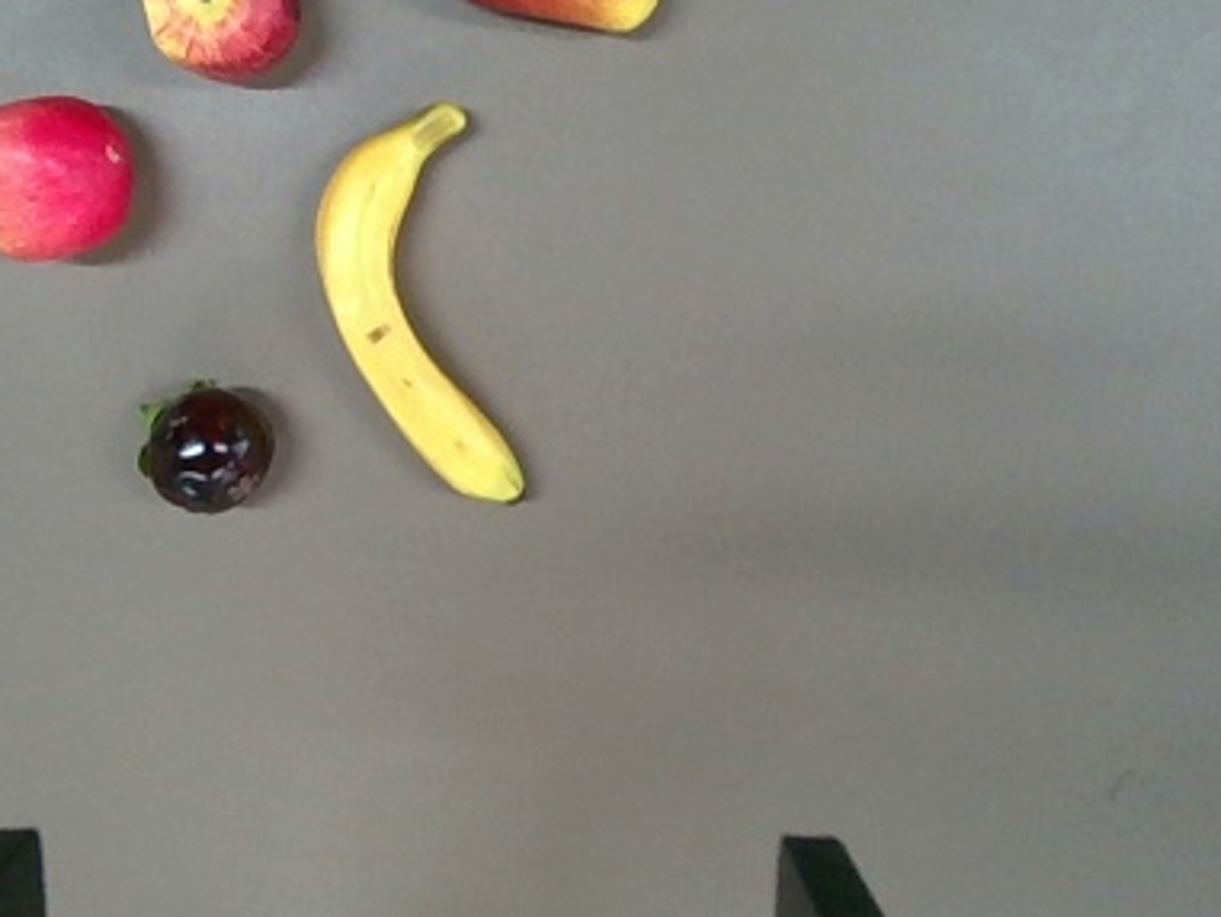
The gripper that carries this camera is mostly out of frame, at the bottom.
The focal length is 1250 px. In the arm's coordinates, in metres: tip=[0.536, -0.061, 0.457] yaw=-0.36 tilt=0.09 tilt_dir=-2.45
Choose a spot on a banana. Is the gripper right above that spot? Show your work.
Banana: at (453, 434)
Spot straight below the gripper: (509, 401)
Error right in the image ≈ -0.025 m
Error up in the image ≈ -0.010 m
Image right, in the arm's axes = (cos(yaw), sin(yaw)) = (cos(-0.36), sin(-0.36)) = (0.936, -0.352)
Image up, in the arm's axes = (-sin(yaw), cos(yaw)) = (0.352, 0.936)
Move = error right * image right + error up * image up = -0.025 * (0.936, -0.352) + (-0.010) * (0.352, 0.936) = (-0.027, -0.001) m
New position = tip + move = (0.536, -0.061) + (-0.027, -0.001) = (0.509, -0.062) m
Length of the move = sqrt((-0.027)^2 + (-0.001)^2) = 0.027 m
Lined up (within 0.02 m)? 0.027 >= 0.02, so no
